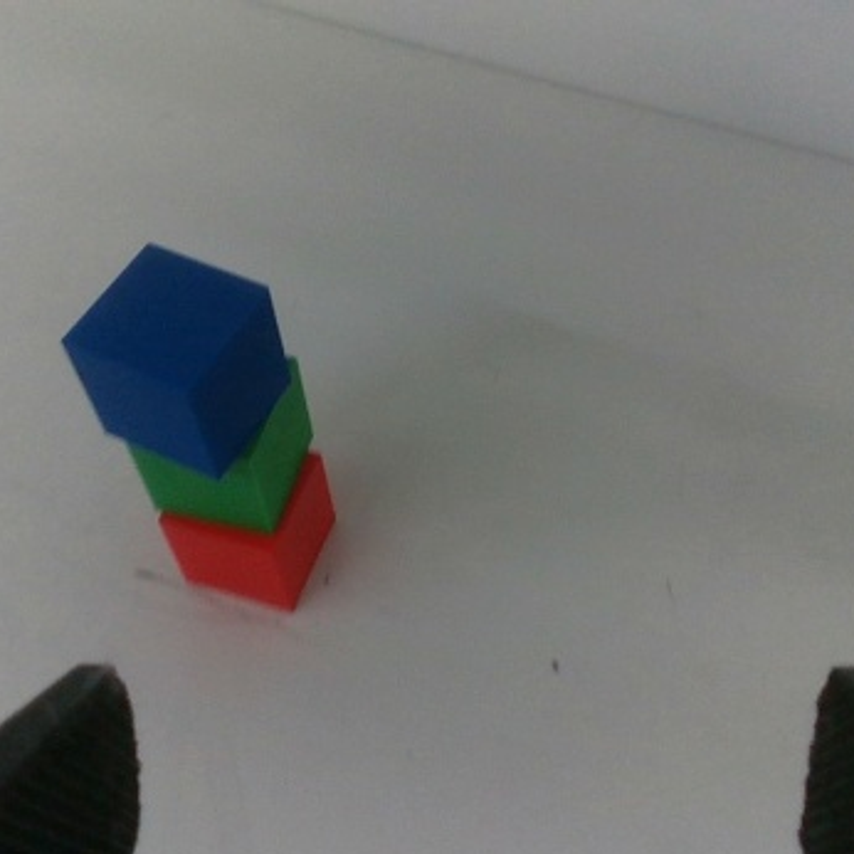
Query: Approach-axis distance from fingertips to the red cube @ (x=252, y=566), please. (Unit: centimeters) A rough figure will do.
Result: 30cm
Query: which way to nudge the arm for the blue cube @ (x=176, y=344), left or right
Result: Left
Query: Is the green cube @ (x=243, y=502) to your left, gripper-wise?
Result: Yes
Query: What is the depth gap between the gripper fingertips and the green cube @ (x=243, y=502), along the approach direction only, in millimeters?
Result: 281mm
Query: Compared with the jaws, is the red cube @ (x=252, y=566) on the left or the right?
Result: Left
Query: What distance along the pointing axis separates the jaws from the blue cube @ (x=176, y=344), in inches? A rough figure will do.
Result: 10in
